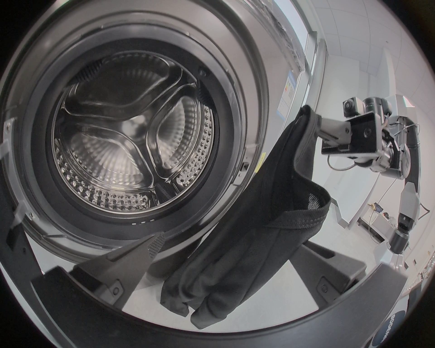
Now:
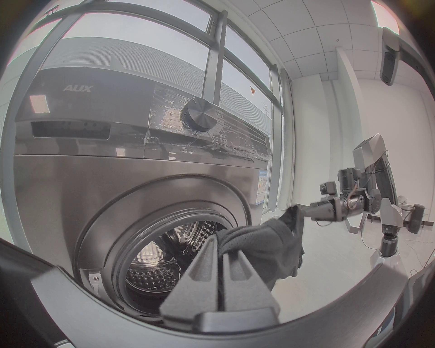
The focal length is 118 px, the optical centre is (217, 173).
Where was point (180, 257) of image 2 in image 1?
[162, 186]
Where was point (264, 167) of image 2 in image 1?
[294, 72]
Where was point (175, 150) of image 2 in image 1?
out of view
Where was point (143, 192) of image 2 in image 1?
out of view
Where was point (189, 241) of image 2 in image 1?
[177, 168]
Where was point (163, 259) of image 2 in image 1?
[139, 184]
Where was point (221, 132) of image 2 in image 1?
out of view
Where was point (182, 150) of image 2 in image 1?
out of view
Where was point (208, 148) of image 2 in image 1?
out of view
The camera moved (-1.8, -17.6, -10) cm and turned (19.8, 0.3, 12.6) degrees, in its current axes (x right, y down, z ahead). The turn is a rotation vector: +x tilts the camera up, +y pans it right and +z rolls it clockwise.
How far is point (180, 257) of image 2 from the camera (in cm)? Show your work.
Same point in image 1: (162, 186)
Lens distortion: too large to triangulate
Depth by eye ≈ 49.9 cm
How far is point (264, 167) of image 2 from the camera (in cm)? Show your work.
Same point in image 1: (294, 72)
Lens distortion: too large to triangulate
Depth by eye ≈ 37.5 cm
